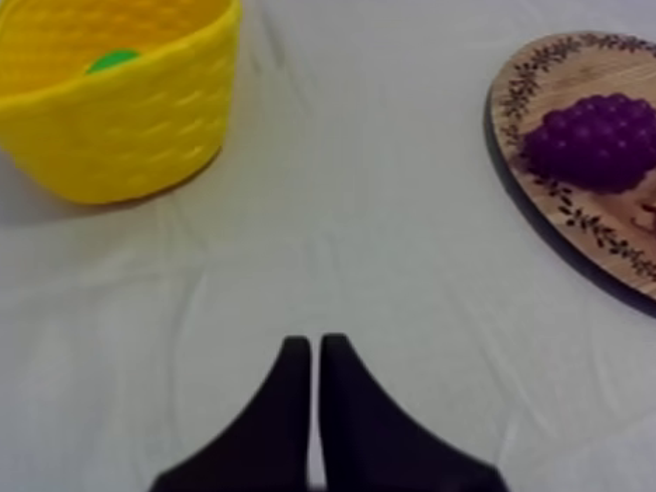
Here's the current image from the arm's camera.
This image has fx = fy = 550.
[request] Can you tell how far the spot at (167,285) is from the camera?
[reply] 33.9 centimeters.
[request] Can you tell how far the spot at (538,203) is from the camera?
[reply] 34.6 centimeters.
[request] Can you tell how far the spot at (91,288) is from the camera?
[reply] 33.9 centimeters.
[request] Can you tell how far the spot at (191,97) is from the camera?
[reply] 32.2 centimeters.
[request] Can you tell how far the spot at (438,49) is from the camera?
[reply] 48.1 centimeters.
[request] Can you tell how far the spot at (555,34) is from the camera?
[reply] 49.5 centimeters.
